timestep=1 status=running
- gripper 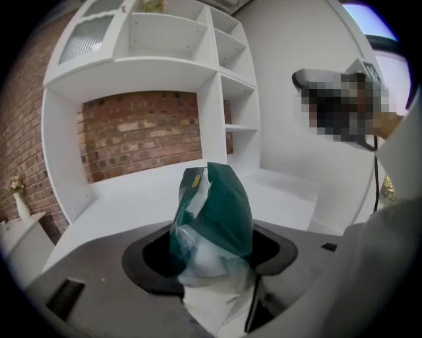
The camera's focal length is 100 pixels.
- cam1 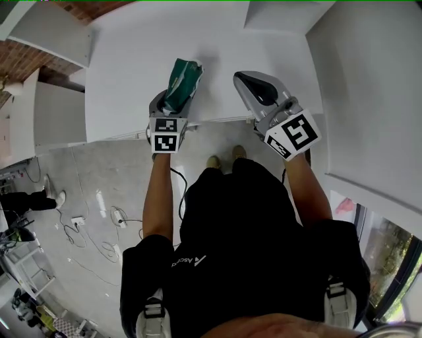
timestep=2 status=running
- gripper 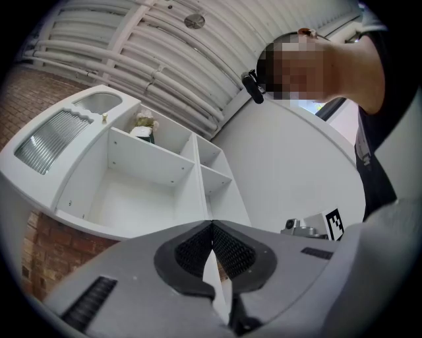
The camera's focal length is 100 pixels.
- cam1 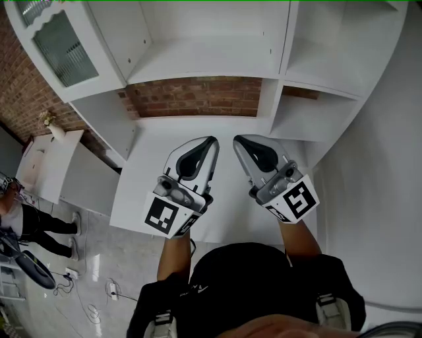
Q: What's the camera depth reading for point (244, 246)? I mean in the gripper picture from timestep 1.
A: 65 millimeters
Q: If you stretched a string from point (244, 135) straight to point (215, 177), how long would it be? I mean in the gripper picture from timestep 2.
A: 817 millimeters
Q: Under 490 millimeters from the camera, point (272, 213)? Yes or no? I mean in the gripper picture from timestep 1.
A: yes
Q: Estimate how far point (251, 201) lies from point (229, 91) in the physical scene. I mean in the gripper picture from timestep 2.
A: 1617 millimeters
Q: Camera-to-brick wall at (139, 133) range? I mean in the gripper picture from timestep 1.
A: 493 millimeters
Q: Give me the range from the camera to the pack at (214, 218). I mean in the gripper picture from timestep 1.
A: 74 millimeters
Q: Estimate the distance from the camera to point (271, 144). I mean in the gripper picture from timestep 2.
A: 867 millimeters
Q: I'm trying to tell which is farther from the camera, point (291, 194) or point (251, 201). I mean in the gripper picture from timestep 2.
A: point (251, 201)
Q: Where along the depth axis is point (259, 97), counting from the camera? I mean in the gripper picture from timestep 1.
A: 730 millimeters
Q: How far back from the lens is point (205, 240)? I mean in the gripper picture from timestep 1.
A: 63 millimeters
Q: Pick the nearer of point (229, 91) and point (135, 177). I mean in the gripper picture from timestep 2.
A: point (135, 177)
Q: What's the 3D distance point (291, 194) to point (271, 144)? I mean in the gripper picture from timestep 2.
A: 493 millimeters
